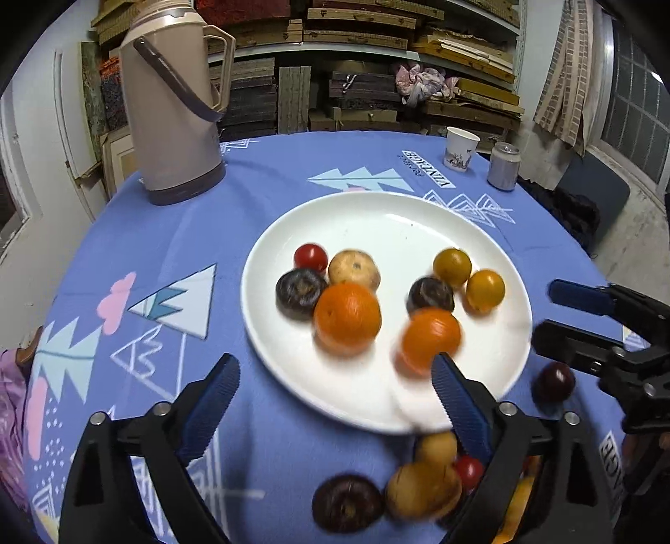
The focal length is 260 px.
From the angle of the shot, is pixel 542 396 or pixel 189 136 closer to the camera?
pixel 542 396

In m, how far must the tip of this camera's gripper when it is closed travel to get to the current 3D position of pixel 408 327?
0.059

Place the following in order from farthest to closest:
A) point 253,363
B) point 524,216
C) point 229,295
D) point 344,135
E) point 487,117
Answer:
1. point 487,117
2. point 344,135
3. point 524,216
4. point 229,295
5. point 253,363

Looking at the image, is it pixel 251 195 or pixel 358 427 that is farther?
pixel 251 195

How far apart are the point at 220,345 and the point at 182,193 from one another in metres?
0.297

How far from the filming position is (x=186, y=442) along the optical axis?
0.059 metres

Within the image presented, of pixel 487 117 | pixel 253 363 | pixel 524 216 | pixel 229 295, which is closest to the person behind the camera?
pixel 253 363

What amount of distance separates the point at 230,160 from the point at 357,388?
0.482 meters

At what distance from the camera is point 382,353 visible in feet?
0.625

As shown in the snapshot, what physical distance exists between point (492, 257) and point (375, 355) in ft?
0.560

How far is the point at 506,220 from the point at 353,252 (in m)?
0.310

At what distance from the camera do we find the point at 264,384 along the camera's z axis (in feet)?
0.578

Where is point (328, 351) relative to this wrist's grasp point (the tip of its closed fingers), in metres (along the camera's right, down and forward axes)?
(-0.005, 0.015, 0.059)

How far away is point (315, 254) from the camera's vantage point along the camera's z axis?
8.64 inches

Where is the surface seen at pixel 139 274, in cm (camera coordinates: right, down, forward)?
(-23.6, -1.3, 24.4)

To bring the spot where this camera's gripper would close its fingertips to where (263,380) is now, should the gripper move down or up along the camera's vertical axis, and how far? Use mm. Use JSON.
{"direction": "down", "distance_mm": 37}

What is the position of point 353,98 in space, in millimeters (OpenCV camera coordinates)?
(89, -972, 1085)

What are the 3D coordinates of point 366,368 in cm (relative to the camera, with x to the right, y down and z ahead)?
(2.2, 6.1, 18.1)

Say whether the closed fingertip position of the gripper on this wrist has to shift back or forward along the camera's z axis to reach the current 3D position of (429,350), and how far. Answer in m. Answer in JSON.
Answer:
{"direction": "forward", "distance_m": 0.024}

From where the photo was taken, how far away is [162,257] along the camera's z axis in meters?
0.264

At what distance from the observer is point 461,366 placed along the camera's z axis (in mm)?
182

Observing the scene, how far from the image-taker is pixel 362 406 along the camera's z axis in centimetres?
15.4

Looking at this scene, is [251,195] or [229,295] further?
[251,195]

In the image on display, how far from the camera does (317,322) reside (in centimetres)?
17.6

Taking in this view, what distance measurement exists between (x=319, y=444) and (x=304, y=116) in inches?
56.32

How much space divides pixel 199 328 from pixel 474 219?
0.380 metres

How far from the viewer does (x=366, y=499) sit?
11.0 centimetres
